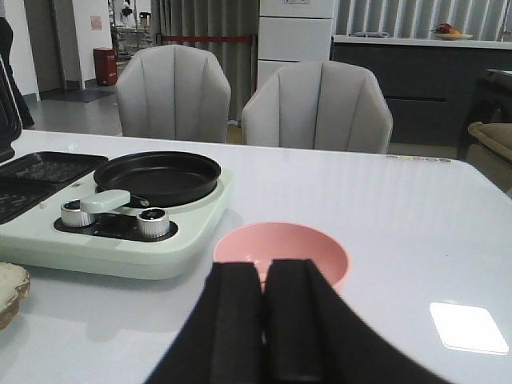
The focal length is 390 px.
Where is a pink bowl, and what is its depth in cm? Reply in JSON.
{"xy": [258, 243], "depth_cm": 42.9}
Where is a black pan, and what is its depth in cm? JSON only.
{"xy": [161, 179], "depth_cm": 55.8}
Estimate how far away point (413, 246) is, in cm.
52.5
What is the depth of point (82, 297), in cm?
40.4
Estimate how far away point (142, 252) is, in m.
0.379
